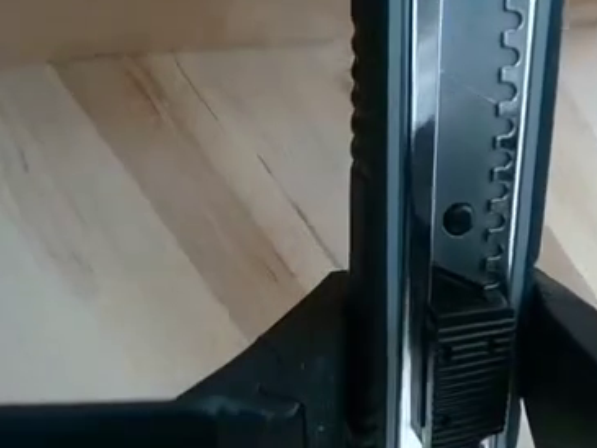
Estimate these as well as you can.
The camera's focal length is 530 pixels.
Q: How far off is the surface at (563, 174) from whoever took this picture in metres?
A: around 0.221 metres
Q: does the surface at (570, 183) sit closer to the lens than the surface at (357, 121) does
A: no
Q: whether the surface at (583, 244) is farther from the viewer than the surface at (363, 239)
A: yes
